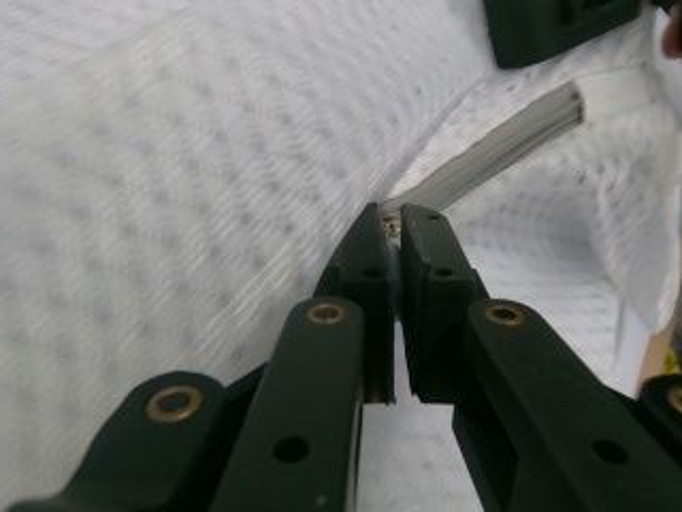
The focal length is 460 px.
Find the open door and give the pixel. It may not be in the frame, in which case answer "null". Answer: null
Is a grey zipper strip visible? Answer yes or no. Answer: Yes.
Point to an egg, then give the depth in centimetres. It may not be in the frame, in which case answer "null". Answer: null
